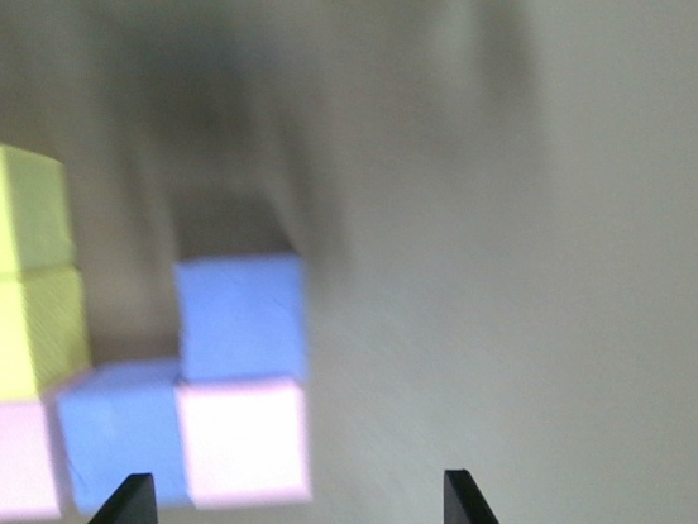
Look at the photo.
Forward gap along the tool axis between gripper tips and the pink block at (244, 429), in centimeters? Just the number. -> 7.3
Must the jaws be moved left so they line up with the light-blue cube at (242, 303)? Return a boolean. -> True
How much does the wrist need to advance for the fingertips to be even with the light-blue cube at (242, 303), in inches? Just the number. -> 3.0
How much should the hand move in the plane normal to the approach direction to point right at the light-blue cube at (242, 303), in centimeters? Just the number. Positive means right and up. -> (-3.2, 4.9)
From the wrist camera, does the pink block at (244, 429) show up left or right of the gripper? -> left
